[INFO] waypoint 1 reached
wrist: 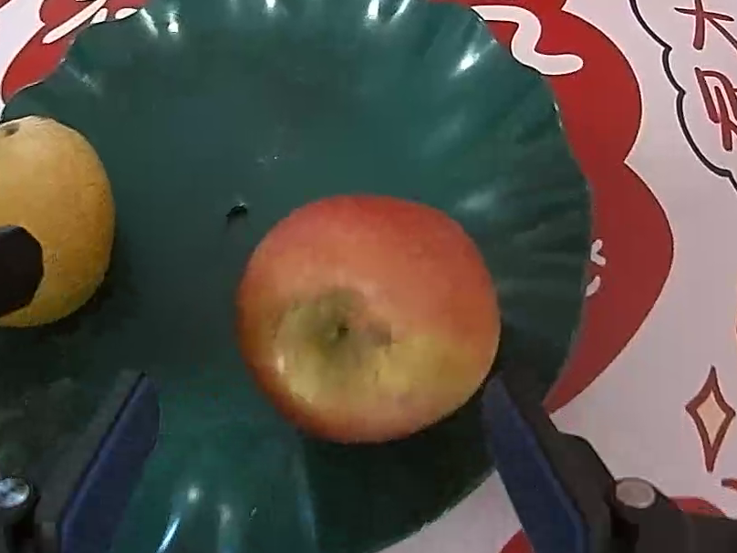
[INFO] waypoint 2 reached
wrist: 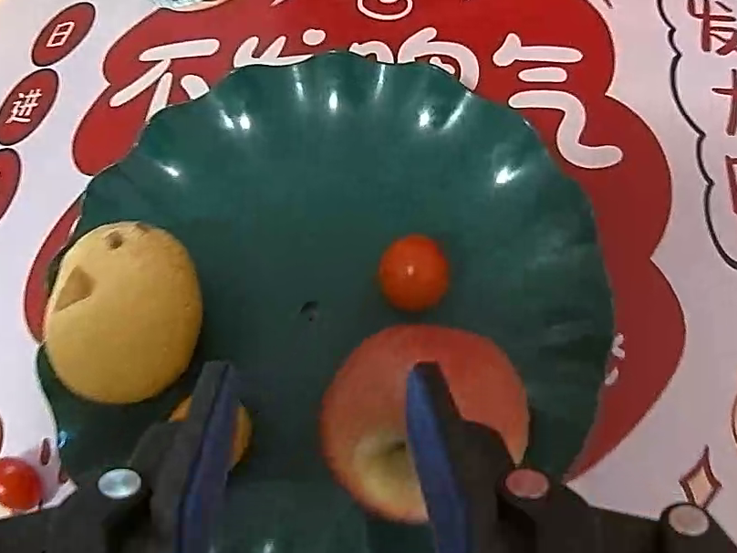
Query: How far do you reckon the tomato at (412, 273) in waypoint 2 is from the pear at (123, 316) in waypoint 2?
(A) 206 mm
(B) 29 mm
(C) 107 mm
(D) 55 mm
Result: C
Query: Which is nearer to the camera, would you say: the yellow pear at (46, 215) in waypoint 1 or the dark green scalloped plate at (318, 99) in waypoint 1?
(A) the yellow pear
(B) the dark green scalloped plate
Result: A
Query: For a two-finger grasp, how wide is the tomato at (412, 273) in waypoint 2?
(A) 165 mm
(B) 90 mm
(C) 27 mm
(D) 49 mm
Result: C
